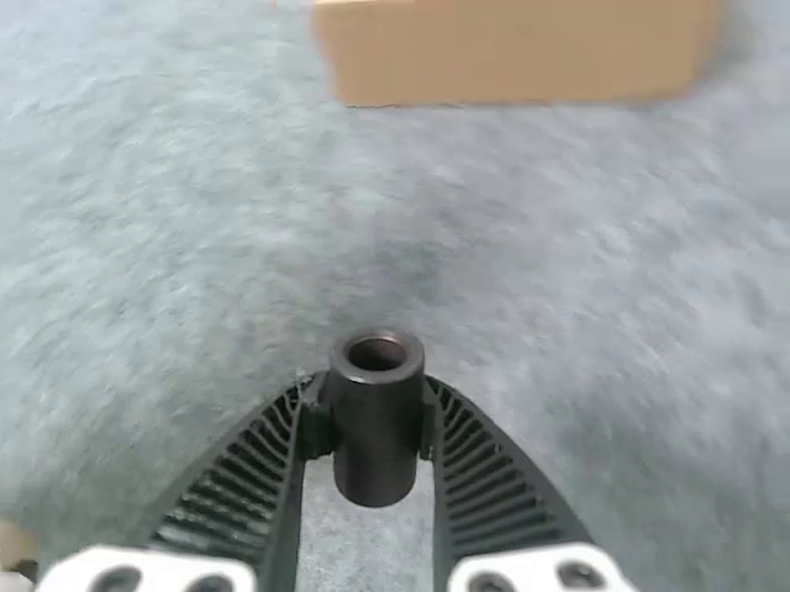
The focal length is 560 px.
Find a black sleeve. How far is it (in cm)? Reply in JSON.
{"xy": [377, 426], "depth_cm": 11.4}
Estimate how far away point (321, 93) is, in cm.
32.1
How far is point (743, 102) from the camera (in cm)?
27.7
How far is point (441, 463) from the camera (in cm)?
10.3
